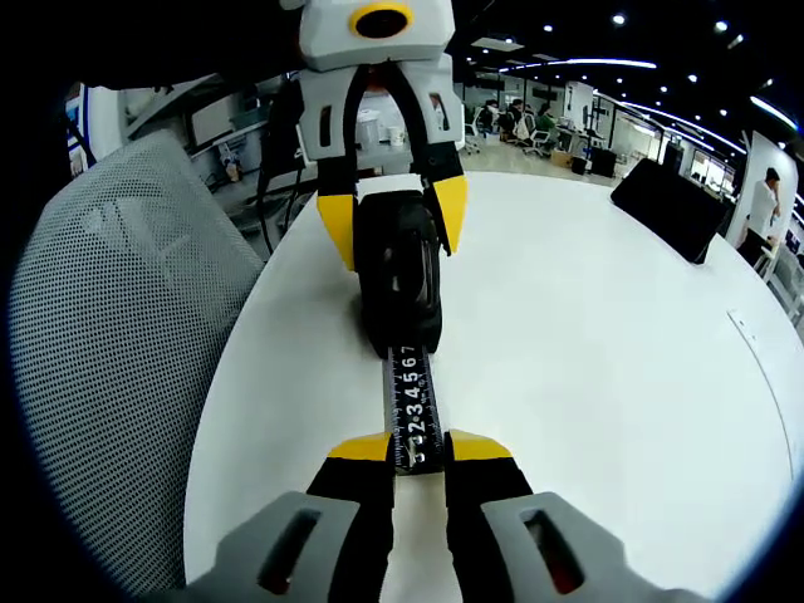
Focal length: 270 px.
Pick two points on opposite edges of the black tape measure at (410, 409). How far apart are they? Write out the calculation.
Physical size: about 2.3 cm
Edges: (390, 411), (437, 408)
Size in the image = sqrt((437 - 390)^2 + (411 - 408)^2) = 47 px
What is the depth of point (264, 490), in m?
0.101
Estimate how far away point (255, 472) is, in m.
0.107
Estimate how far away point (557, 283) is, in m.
0.213
